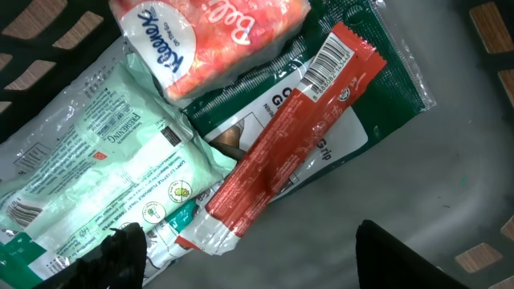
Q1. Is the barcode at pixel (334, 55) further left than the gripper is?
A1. no

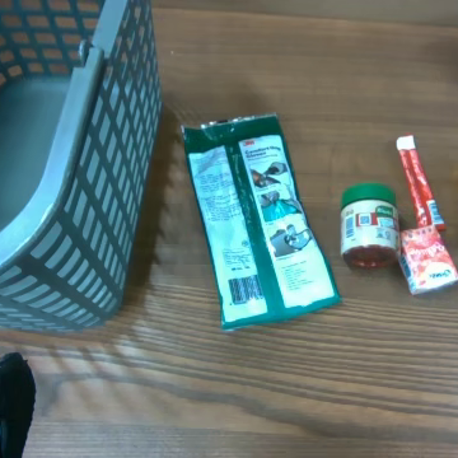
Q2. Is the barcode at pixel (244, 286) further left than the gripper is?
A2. yes

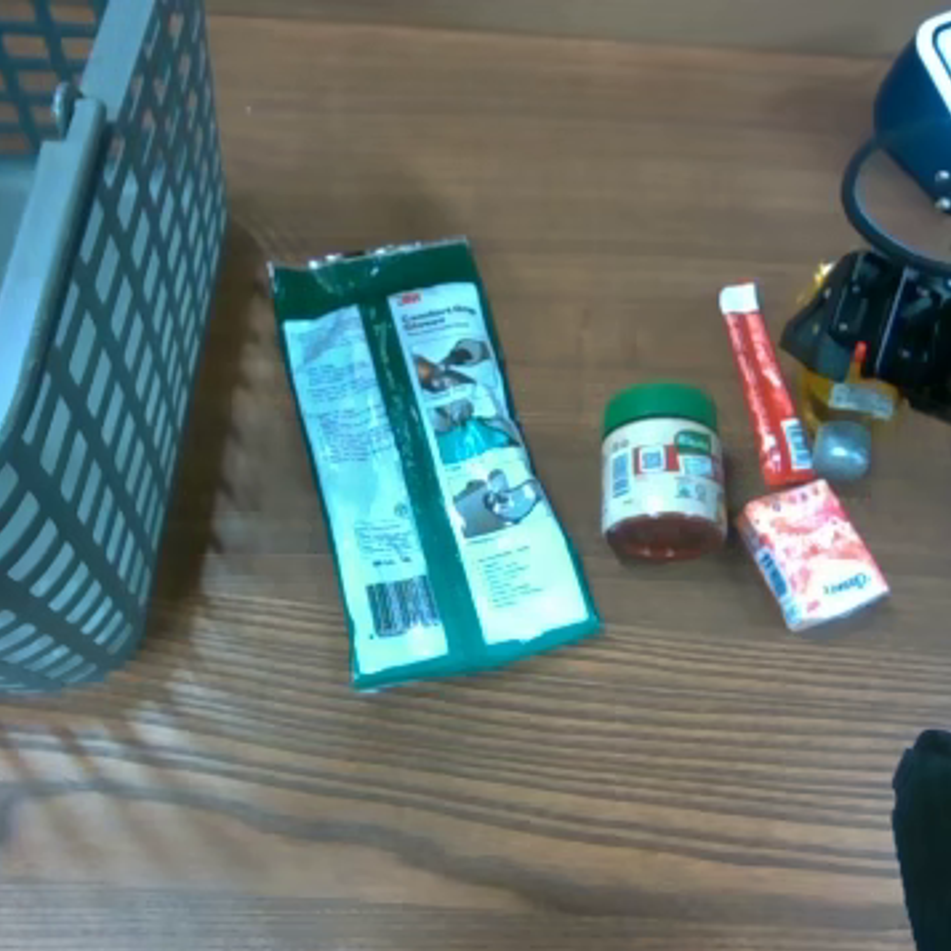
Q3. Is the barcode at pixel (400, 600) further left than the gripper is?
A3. yes

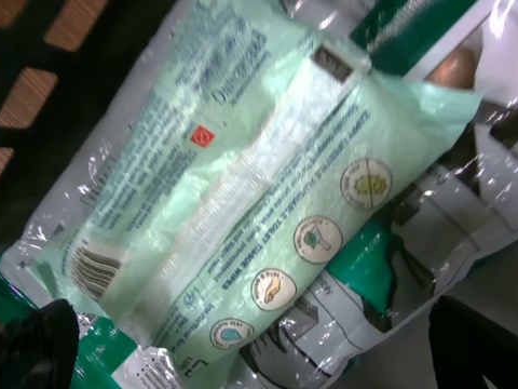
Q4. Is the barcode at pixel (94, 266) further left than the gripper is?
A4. yes

